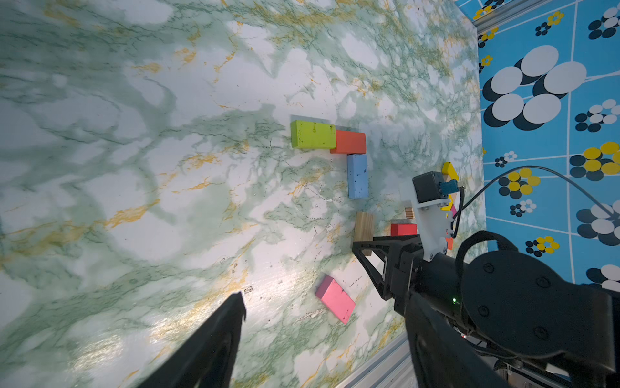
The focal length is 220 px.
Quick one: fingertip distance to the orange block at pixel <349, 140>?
24.2 centimetres

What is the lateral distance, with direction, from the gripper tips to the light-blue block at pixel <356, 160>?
right 5.3 centimetres

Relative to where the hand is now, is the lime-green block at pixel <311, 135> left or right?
left

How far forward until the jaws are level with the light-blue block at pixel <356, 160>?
23.4 centimetres

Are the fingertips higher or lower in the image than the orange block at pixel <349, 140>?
lower

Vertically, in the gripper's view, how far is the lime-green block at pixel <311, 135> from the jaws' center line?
up 1.5 centimetres

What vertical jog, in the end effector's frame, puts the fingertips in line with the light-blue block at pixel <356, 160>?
down 2.9 centimetres

